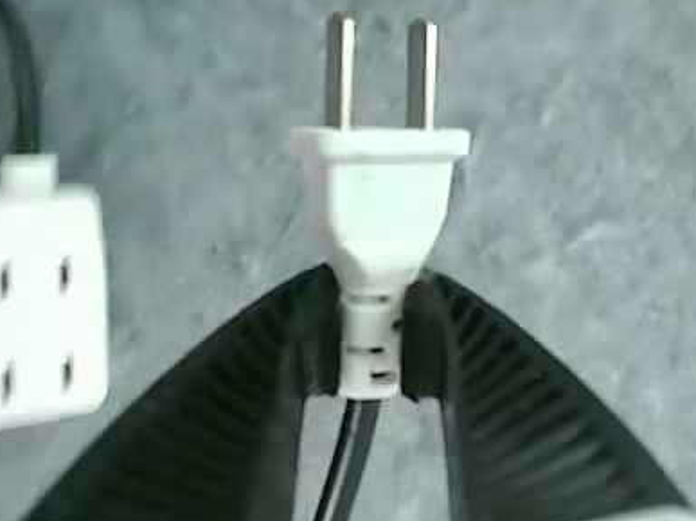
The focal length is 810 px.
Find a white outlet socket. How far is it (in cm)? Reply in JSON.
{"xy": [33, 309], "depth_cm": 19.4}
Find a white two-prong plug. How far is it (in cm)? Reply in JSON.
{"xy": [374, 176], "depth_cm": 12.6}
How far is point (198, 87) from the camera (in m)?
0.22
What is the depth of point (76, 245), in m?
0.20
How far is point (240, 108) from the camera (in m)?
0.23
